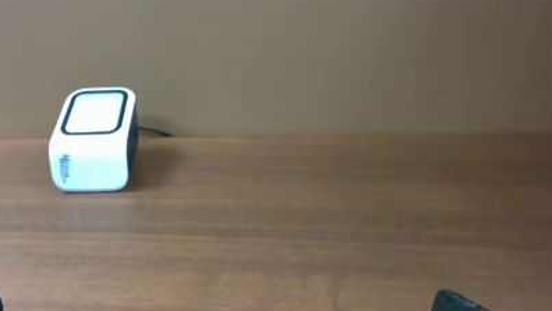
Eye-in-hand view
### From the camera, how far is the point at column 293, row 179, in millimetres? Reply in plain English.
From the viewpoint of this photo, the point at column 293, row 179 is 524 millimetres away.

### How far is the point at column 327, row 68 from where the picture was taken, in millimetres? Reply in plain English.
The range from the camera to the point at column 327, row 68 is 595 millimetres.

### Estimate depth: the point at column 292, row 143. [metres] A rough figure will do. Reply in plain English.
Relative to the camera, the point at column 292, row 143 sits at a depth of 0.61 metres.

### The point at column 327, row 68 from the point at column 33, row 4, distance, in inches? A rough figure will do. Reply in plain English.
A string stretched from the point at column 327, row 68 to the point at column 33, row 4 would measure 16 inches.

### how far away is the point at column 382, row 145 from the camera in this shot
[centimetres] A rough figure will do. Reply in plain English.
The distance from the camera to the point at column 382, row 145 is 61 centimetres.

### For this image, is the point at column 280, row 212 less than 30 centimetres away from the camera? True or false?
false

